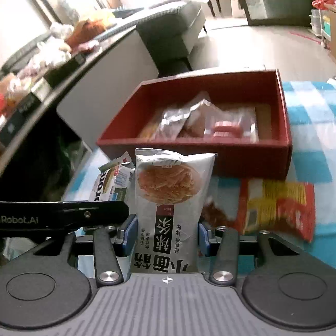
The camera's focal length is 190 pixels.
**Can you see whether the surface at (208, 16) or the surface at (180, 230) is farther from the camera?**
surface at (208, 16)

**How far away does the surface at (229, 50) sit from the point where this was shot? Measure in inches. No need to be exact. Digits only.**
43

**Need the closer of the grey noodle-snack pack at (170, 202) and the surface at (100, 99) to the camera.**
grey noodle-snack pack at (170, 202)

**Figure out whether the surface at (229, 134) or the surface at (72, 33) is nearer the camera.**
surface at (229, 134)

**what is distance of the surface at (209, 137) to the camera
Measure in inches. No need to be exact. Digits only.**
11

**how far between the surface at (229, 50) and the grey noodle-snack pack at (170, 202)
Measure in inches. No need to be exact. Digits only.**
52

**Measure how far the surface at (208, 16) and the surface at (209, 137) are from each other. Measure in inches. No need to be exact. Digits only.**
104

